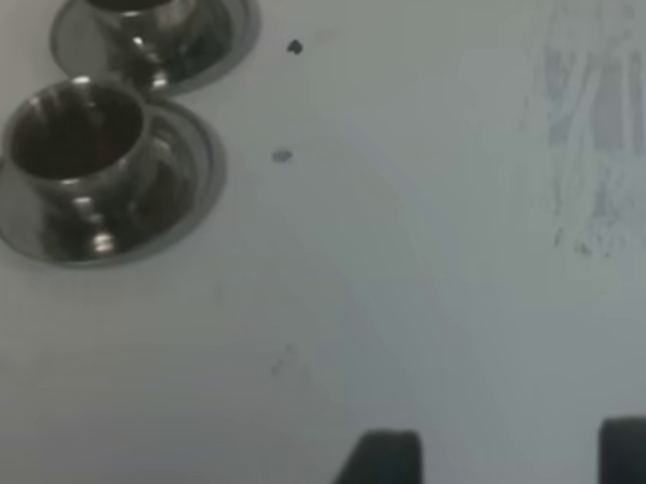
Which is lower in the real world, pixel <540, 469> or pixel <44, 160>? pixel <540, 469>
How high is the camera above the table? 358 millimetres
